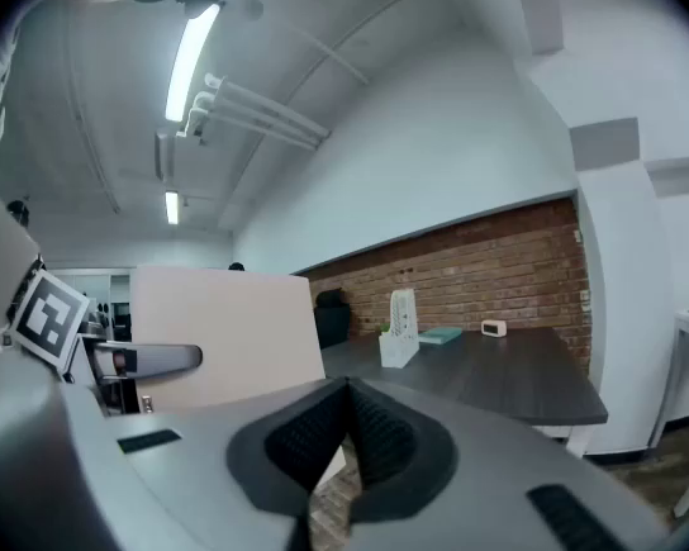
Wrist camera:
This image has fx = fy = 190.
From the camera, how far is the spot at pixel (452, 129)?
95 centimetres.
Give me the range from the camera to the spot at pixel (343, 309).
163 centimetres.
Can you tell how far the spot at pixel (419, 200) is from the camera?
114 centimetres.
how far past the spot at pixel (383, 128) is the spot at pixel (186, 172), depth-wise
102 centimetres.
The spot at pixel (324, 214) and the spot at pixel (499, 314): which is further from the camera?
The spot at pixel (324, 214).
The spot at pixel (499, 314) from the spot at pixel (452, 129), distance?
119 centimetres.
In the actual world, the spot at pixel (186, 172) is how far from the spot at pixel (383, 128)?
304 centimetres.
